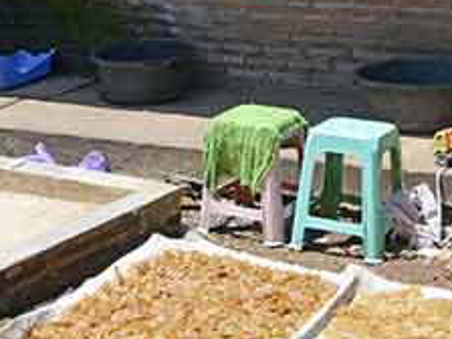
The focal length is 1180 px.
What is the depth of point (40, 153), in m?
7.410
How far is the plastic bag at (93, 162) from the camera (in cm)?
721.5
